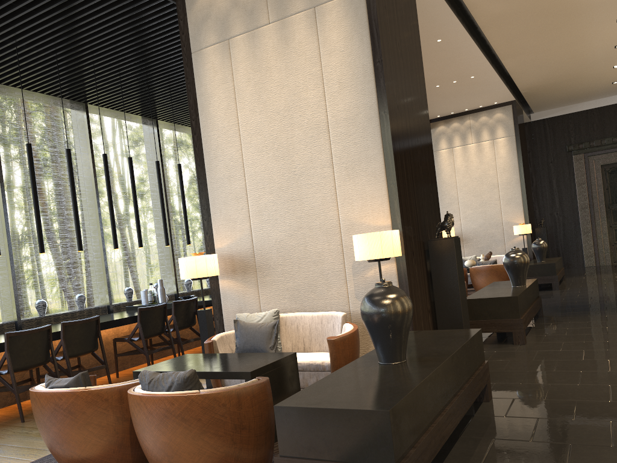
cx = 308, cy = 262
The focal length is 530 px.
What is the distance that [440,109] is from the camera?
1229 cm

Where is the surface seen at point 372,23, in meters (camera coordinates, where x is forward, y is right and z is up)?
(4.49, 0.54, 2.01)

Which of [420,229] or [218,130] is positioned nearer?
[420,229]

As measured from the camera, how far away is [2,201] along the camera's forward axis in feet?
22.9

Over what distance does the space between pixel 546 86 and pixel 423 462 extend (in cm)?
1195

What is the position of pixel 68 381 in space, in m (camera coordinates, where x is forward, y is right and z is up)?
(3.14, -1.41, -0.70)

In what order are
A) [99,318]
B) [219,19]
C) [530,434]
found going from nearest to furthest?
1. [530,434]
2. [219,19]
3. [99,318]

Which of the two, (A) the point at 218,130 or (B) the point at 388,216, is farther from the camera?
(A) the point at 218,130

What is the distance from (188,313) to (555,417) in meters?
4.79

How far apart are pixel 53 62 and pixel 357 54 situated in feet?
13.9

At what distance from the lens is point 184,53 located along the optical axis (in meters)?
5.46

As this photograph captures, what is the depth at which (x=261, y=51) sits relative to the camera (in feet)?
16.5

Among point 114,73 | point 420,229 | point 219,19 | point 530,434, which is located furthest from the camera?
point 114,73

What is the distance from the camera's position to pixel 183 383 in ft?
8.77

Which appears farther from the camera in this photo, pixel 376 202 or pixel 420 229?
pixel 420 229

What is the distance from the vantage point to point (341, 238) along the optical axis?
4.77 m

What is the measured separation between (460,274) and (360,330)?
3.45 feet

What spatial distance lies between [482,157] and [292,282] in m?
9.15

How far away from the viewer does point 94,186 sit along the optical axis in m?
8.27

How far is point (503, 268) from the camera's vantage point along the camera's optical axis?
34.0 feet

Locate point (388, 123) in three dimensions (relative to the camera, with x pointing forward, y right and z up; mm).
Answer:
(4463, 668, 1164)

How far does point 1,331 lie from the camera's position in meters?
6.86

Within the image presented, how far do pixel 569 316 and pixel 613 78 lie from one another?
8.00 metres
